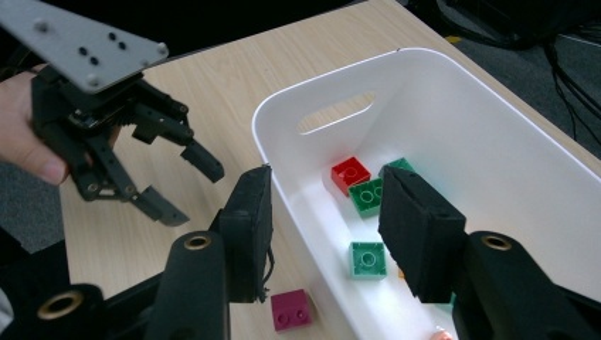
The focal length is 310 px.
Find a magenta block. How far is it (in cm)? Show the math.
Pixel: (291, 312)
Opposite edges: (273, 313), (307, 306)
Apparent span = √((307 - 273)² + (313 - 306)²) = 35 px
Actual span ≈ 3.0 cm
Distance = focal length · actual span / apparent span = 310 · 3.0 / 35 = 26.6 cm
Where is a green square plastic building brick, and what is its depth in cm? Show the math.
Pixel: (366, 251)
Opposite edges: (367, 242), (367, 279)
Apparent span = 279 - 242 = 37 px
Actual span ≈ 3.3 cm
Distance = focal length · actual span / apparent span = 310 · 3.3 / 37 = 27.6 cm
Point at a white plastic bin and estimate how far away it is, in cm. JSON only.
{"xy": [437, 121], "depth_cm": 29.1}
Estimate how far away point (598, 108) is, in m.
1.240
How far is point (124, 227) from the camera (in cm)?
33.3
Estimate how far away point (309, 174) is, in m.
0.346
